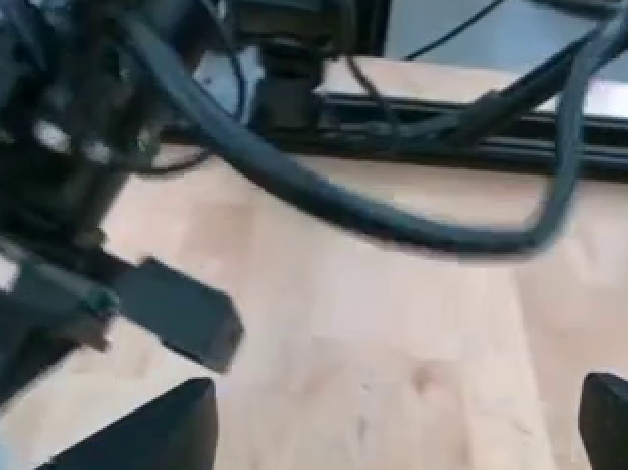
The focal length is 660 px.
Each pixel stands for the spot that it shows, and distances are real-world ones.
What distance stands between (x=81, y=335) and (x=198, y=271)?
219 millimetres

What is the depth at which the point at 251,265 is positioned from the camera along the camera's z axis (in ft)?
1.472

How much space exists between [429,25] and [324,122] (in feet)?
0.867

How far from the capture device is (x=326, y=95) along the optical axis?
577 mm

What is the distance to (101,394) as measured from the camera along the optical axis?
36.5 cm

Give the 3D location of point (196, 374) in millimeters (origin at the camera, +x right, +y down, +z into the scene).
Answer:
(-68, 82, 379)

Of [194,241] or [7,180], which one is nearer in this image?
[7,180]

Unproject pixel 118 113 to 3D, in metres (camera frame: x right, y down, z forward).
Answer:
(-0.058, -0.036, 0.200)

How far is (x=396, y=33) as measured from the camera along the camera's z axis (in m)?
0.724

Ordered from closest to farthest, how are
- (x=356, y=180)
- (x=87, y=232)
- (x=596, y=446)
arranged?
(x=596, y=446) → (x=87, y=232) → (x=356, y=180)

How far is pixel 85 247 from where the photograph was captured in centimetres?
22.0

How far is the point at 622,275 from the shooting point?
0.466 meters

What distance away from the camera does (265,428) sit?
35.5 centimetres

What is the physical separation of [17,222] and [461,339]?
285 millimetres

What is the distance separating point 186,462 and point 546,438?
321mm

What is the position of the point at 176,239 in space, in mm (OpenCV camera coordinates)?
(-96, 3, 463)

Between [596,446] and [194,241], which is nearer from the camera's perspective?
[596,446]

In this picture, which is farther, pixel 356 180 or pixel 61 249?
pixel 356 180

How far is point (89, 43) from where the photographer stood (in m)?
0.194

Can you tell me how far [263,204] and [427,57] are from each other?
0.284 m

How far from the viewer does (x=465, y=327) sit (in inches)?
16.51

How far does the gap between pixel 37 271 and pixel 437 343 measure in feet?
0.869

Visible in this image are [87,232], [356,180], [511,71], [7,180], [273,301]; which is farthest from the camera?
[511,71]
